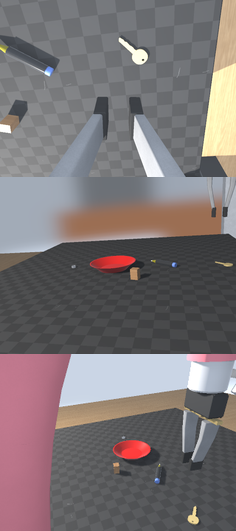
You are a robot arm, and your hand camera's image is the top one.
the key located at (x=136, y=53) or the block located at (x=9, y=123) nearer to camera The key
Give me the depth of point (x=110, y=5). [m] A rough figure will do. About 0.24m
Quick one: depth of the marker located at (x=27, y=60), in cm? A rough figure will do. About 27cm
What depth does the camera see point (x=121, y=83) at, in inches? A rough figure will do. About 12in
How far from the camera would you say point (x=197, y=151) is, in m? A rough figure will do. About 0.36m
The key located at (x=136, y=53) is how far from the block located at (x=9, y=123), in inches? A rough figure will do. About 10in
